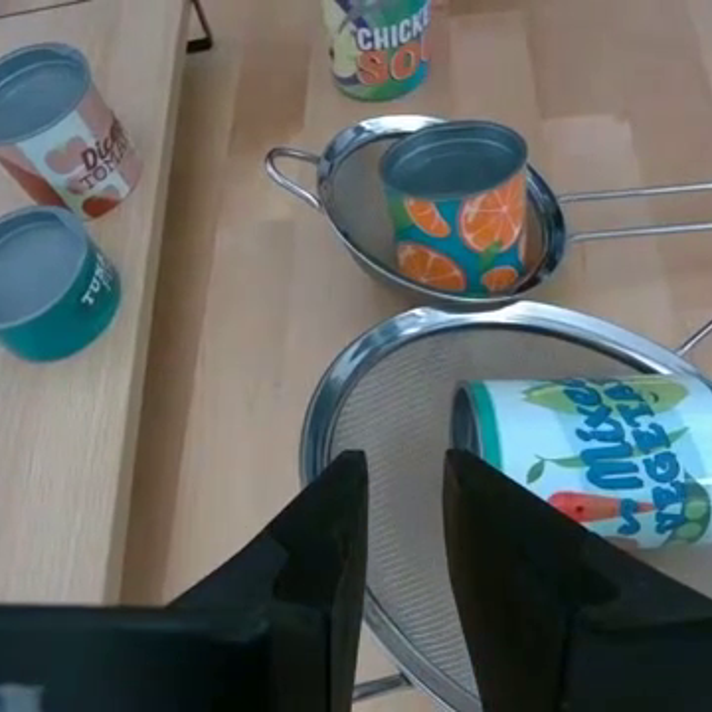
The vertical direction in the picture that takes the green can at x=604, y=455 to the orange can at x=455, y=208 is up.
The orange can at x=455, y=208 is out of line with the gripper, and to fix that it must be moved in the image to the left.
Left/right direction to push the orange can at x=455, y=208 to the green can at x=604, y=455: right.
